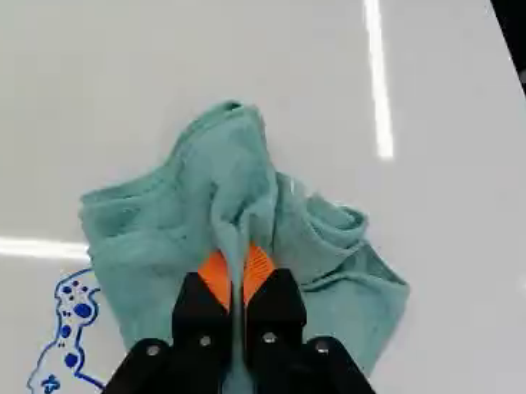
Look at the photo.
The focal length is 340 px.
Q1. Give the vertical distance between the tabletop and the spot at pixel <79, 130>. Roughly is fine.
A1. 0cm.

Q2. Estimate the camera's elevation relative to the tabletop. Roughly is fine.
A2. 23cm.

